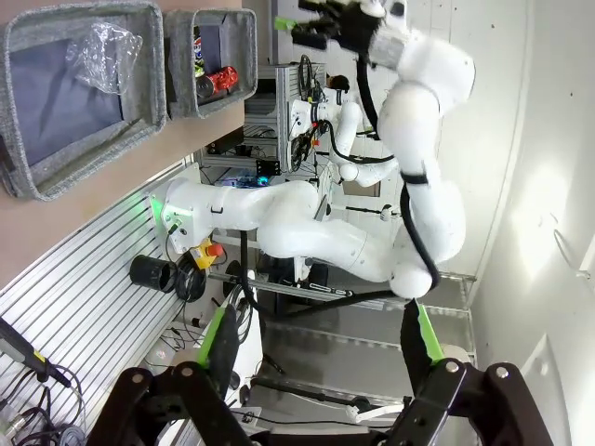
<question>Which is farther from the spot the photo was taken from, the spot at pixel (162, 286) or the spot at pixel (453, 261)? Tell me briefly.</question>
<answer>It would be the spot at pixel (453, 261).</answer>
<question>I'd like to know the distance between the spot at pixel (388, 327) and the spot at pixel (453, 261). Use cm. Tell me briefly.</question>
<answer>Straight line: 125.5 cm.</answer>
<question>When you look at this picture and think about how far things are from the camera, which would you say is nearer, the spot at pixel (523, 242) or the spot at pixel (388, 327)? Tell me briefly.</question>
<answer>The spot at pixel (523, 242), it seems.</answer>
<question>What distance separates the spot at pixel (99, 106) from the camera, in cm? Tell me briefly.</question>
<answer>43.3 cm or so.</answer>
<question>How far back from the lens is the spot at pixel (201, 190), in cm? Tell me briefly.</question>
<answer>That's 87.0 cm.</answer>
<question>What is the depth value of the spot at pixel (349, 18), in cm? Tell me briefly.</question>
<answer>I'd estimate 45.6 cm.</answer>
<question>In three-dimensional space, how far apart are the spot at pixel (201, 190) and the spot at pixel (162, 286), in cm? Tell me briefly.</question>
<answer>Estimated: 27.4 cm.</answer>
<question>I'd like to know the distance between the spot at pixel (349, 18) and the spot at pixel (99, 106). Use cm. Tell me briefly.</question>
<answer>Roughly 41.5 cm.</answer>
